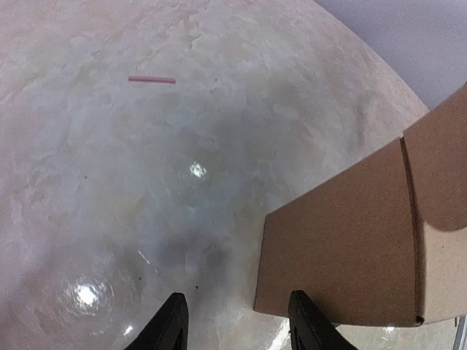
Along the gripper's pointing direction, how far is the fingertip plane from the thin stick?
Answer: 12.2 cm
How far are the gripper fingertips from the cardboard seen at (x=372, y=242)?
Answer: 5.6 cm
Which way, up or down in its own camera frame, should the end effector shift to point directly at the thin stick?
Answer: up
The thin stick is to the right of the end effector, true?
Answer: no
